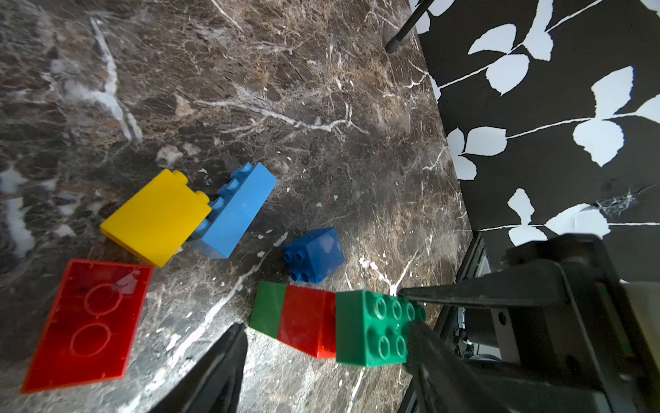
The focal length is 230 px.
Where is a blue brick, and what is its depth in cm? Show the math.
Position in the image: (244, 194)
Opposite edges: (217, 199), (251, 221)
Size in pixels = sqrt((251 - 217)^2 + (221 - 199)^2) = 40 px
True size ≈ 2.5 cm
Distance = focal length * true size / size in pixels = 230 * 2.5 / 40 = 14.4 cm
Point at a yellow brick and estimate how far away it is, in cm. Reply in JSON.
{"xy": [156, 220], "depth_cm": 12.0}
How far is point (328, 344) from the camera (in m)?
0.125
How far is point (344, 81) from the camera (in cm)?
31.6
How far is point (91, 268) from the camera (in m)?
0.108
